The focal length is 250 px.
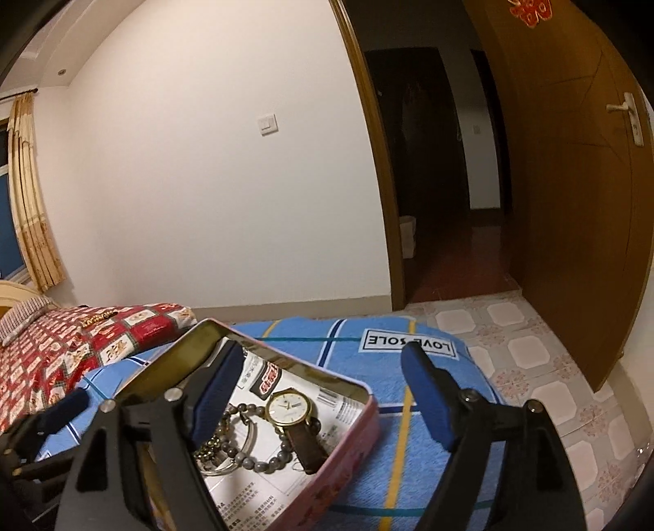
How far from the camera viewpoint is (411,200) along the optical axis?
2420 mm

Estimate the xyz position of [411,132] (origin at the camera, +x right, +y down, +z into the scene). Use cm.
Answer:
(93.3, -148.2, 209.7)

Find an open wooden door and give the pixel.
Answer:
[572, 204]

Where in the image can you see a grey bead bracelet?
(262, 464)

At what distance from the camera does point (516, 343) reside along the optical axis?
2.658 ft

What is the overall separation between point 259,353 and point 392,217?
40.05 inches

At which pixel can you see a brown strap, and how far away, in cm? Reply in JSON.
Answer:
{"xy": [306, 447], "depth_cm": 12.9}

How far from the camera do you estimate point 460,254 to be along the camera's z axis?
5.641 ft

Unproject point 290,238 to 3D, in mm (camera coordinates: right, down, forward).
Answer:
(-143, -200, 1216)

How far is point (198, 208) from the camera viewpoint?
3.976 feet

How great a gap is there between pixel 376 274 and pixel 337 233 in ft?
0.935

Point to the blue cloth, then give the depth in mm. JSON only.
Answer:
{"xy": [371, 374], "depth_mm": 188}

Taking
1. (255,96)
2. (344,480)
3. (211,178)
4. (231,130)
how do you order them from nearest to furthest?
(344,480)
(255,96)
(231,130)
(211,178)

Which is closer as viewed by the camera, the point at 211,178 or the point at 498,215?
the point at 211,178

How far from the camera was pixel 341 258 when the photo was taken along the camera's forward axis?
1.222 meters

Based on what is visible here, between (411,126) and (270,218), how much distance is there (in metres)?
1.925

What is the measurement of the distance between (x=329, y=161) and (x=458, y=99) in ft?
6.919

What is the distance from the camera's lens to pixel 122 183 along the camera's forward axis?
119.8cm

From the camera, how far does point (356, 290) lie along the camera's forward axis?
129.1 cm

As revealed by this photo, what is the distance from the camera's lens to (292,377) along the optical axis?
193mm

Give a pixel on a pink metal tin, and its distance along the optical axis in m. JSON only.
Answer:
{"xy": [356, 445], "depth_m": 0.112}

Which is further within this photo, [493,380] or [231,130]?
[231,130]
